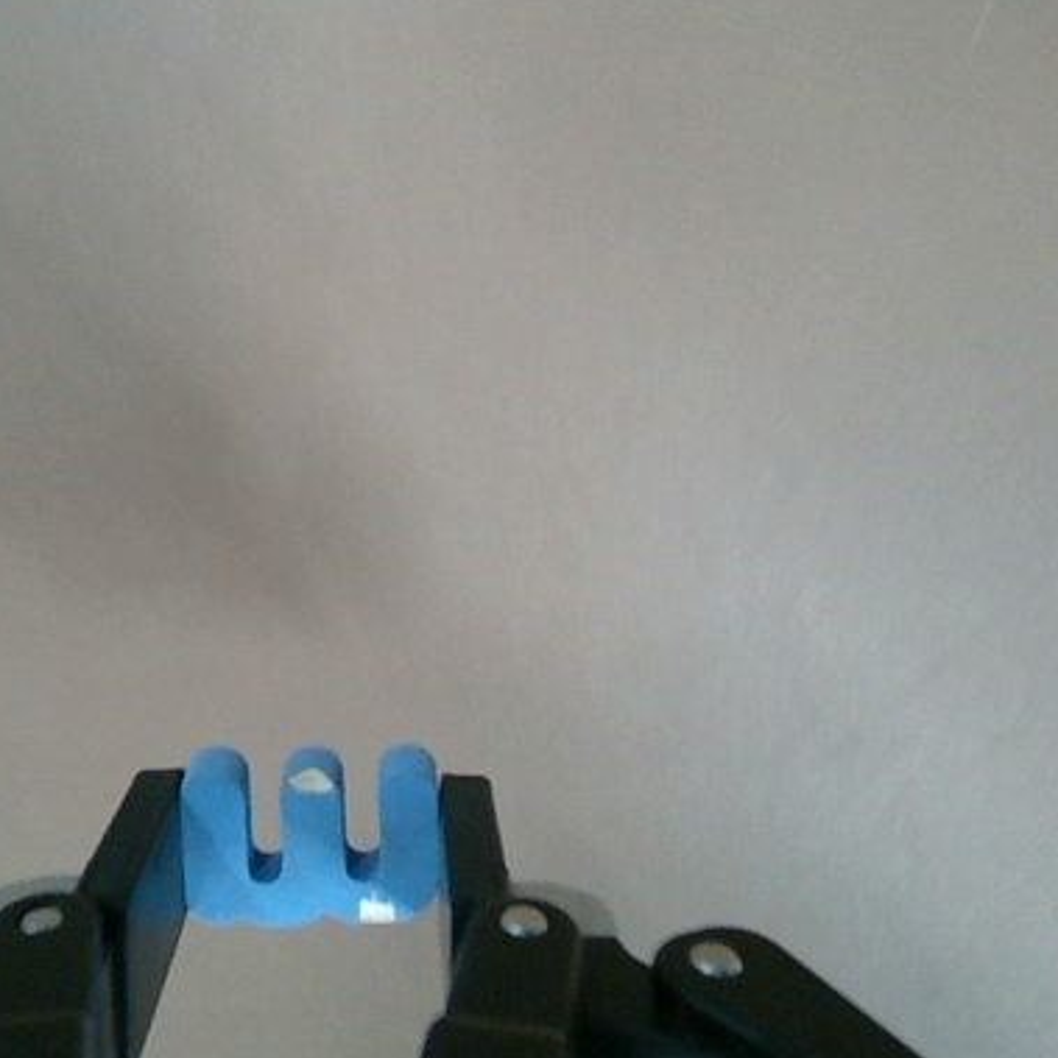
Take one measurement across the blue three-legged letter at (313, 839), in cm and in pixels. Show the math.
Actual span ~ 2.4 cm
Edges: (311, 746), (315, 922)
Span in pixels = sqrt((315 - 311)**2 + (922 - 746)**2) = 176 px
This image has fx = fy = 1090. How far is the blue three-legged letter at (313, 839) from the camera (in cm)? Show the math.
Distance from the camera = focal length * actual span / span in pixels = 1090 * 2.4 / 176 = 14.9 cm
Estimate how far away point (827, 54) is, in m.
0.214
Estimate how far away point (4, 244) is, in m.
0.222
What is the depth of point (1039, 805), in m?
0.238
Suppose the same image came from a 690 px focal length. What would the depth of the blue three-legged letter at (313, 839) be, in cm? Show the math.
Distance from the camera = focal length * actual span / span in pixels = 690 * 2.4 / 176 = 9.4 cm
